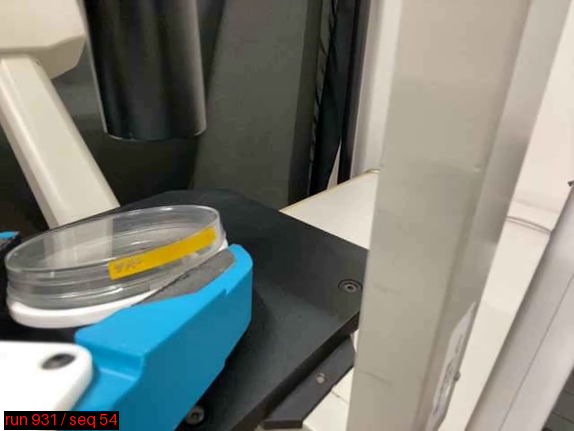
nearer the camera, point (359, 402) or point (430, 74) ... point (430, 74)
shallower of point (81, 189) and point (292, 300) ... point (292, 300)
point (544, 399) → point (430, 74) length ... 11.7 cm
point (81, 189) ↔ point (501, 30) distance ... 29.5 cm
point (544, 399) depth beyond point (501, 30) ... 6.2 cm
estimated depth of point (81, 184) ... 30.0 cm
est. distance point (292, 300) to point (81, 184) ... 19.0 cm
